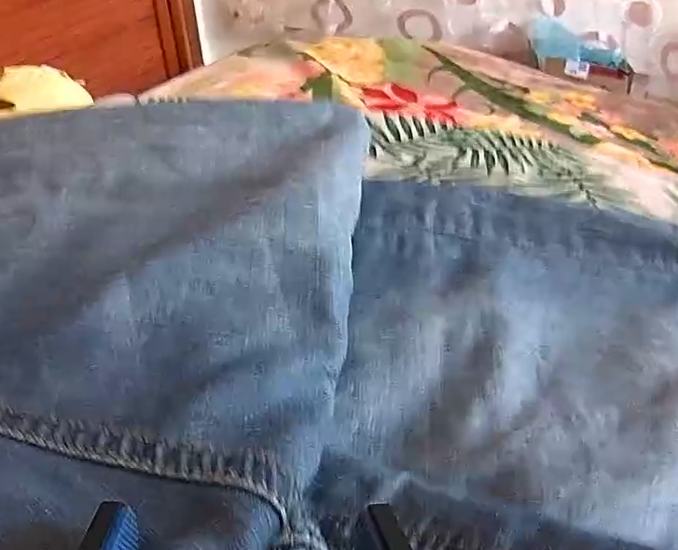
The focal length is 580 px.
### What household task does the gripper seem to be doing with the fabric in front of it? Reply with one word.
Folding

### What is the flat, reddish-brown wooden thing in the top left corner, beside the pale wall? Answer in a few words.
A wooden door or furniture panel

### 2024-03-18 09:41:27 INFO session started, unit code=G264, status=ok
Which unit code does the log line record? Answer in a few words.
G264

### Along the viewing direction, how far away is the point at (324, 397)?
Roughly 16.2 cm from the viewpoint.

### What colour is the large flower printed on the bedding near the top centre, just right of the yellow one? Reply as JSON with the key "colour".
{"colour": "red"}

### Depth estimate for the pants at pixel (625, 389), please.
17.6 cm.

